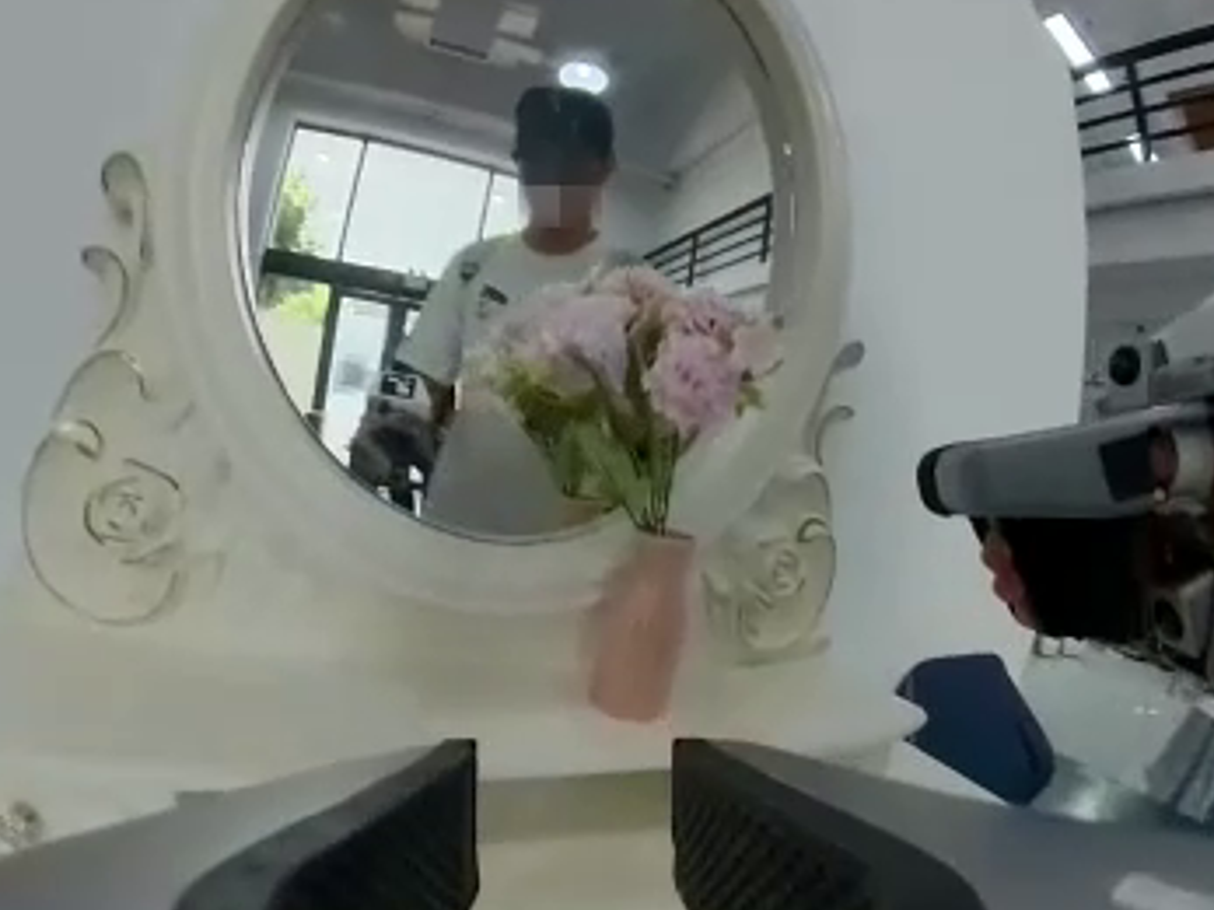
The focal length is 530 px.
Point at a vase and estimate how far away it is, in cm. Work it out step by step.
Position in the image: (641, 610)
Endpoints: (591, 620), (685, 631)
Span in pixels = sqrt((685 - 591)^2 + (631 - 620)^2) = 95 px
Real span ≈ 6.5 cm
Distance = focal length * real span / span in pixels = 530 * 6.5 / 95 = 36.3 cm
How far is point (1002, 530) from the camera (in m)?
0.168
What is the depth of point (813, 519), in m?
0.472
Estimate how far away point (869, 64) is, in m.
0.411
